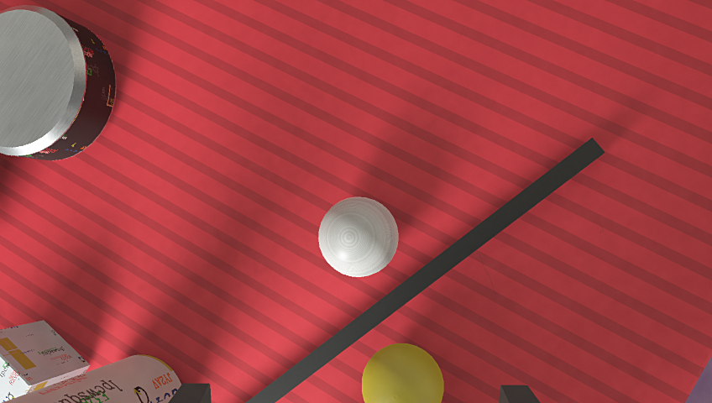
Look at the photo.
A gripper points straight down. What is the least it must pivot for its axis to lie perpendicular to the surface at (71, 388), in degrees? 90°.
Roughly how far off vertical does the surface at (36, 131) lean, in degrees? 90°.
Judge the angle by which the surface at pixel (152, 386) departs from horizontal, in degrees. 90°.
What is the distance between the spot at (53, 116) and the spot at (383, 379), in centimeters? 22 centimeters.
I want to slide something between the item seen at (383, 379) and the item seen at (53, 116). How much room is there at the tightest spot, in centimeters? 20 centimeters.
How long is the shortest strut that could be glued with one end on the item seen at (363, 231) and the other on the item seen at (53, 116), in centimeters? 15 centimeters.
